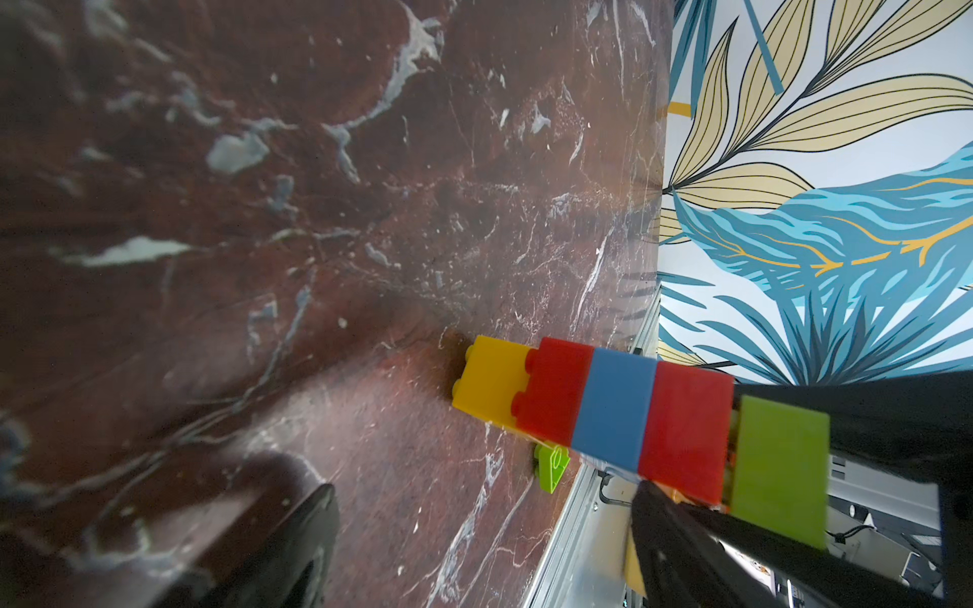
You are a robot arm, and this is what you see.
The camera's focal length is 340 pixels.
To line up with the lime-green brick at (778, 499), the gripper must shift right.
